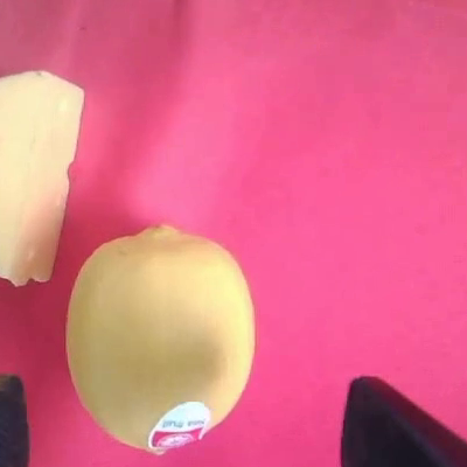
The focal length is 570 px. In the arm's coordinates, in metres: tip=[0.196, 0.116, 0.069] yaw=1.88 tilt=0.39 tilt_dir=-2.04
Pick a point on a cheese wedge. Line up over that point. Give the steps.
Cheese wedge: at (0, 137)
Spot straight below the gripper: (216, 366)
Error right in the picture ~ -0.077 m
Error up in the picture ~ 0.064 m
Picture right, in the arm's axes = (cos(yaw), sin(yaw)) = (cos(1.88), sin(1.88)) = (-0.304, 0.953)
Picture up, in the arm's axes = (-sin(yaw), cos(yaw)) = (-0.953, -0.304)
Move = error right * picture right + error up * picture up = -0.077 * (-0.304, 0.953) + 0.064 * (-0.953, -0.304) = (-0.038, -0.093) m
Target = tip + move = (0.196, 0.116) + (-0.038, -0.093) = (0.158, 0.023) m
Length of the move = sqrt((-0.038)**2 + (-0.093)**2) = 0.100 m
Lined up before the move (within 0.02 m)? 0.100 >= 0.02, so no
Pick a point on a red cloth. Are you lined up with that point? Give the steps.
Red cloth: at (363, 145)
Spot straight below the gripper: (216, 366)
Error right in the picture ~ 0.036 m
Error up in the picture ~ 0.063 m
Picture right, in the arm's axes = (cos(yaw), sin(yaw)) = (cos(1.88), sin(1.88)) = (-0.304, 0.953)
Picture up, in the arm's axes = (-sin(yaw), cos(yaw)) = (-0.953, -0.304)
Move = error right * picture right + error up * picture up = 0.036 * (-0.304, 0.953) + 0.063 * (-0.953, -0.304) = (-0.071, 0.015) m
Target = tip + move = (0.196, 0.116) + (-0.071, 0.015) = (0.125, 0.131) m
Length of the move = sqrt((-0.071)**2 + 0.015**2) = 0.073 m
Lined up (within 0.02 m)? 0.073 >= 0.02, so no
